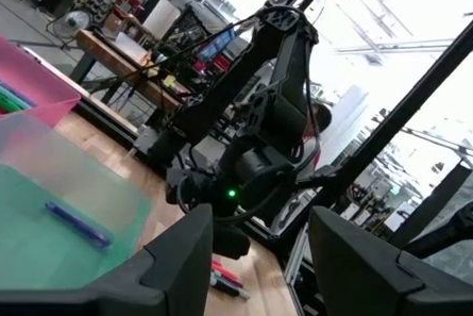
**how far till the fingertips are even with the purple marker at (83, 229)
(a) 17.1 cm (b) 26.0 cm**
(b)

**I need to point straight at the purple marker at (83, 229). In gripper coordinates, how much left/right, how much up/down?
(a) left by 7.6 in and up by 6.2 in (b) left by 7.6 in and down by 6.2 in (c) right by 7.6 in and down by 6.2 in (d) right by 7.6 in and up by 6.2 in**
(b)

